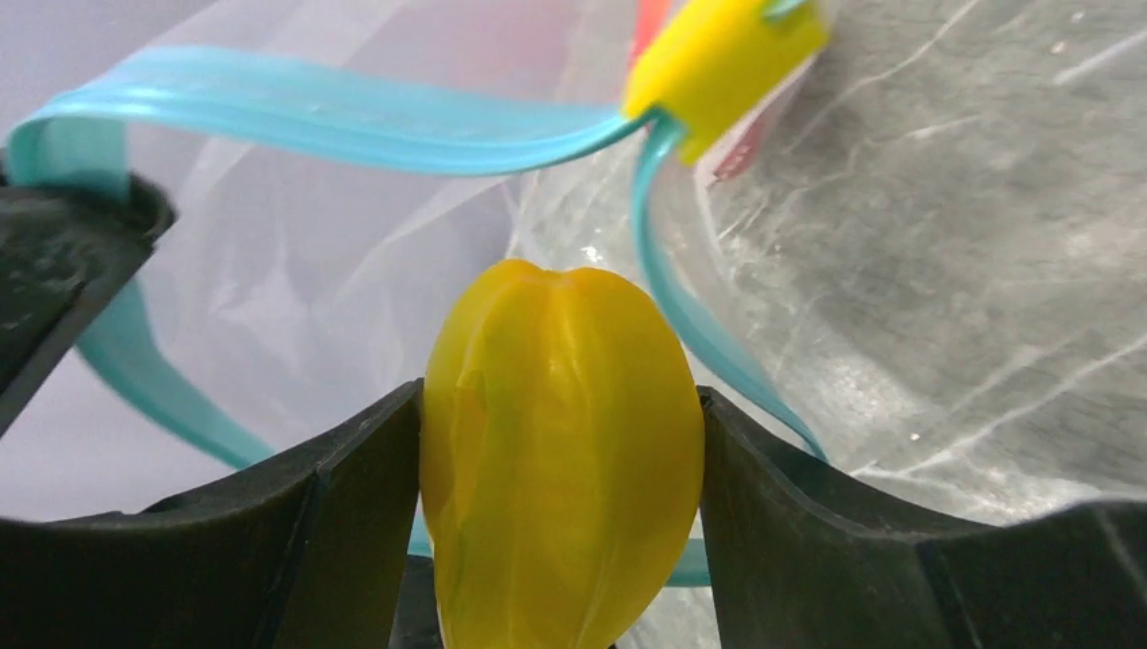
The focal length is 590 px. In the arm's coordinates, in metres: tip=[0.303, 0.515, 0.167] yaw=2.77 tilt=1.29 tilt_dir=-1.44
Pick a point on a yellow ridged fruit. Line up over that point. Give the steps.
Yellow ridged fruit: pixel (560, 446)
Where the gripper would land: (898, 395)
Offset right in the image ≈ 0.039 m (as if seen from straight overhead; perspective puts the point's pixel left of the landing spot)
Offset up in the image ≈ -0.009 m
Image right, in the arm's axes = (cos(yaw), sin(yaw)) = (cos(2.77), sin(2.77)) = (-0.932, 0.363)
Image up, in the arm's axes = (-sin(yaw), cos(yaw)) = (-0.363, -0.932)
Move = offset right · image right + offset up · image up = 0.039 · (-0.932, 0.363) + (-0.009) · (-0.363, -0.932) = (-0.033, 0.023) m
Goal = tip + move = (0.303, 0.515) + (-0.033, 0.023) = (0.270, 0.538) m
Length of the move = √((-0.033)² + 0.023²) = 0.040 m
Already lined up (within 0.02 m)? 0.040 ≥ 0.02, so no
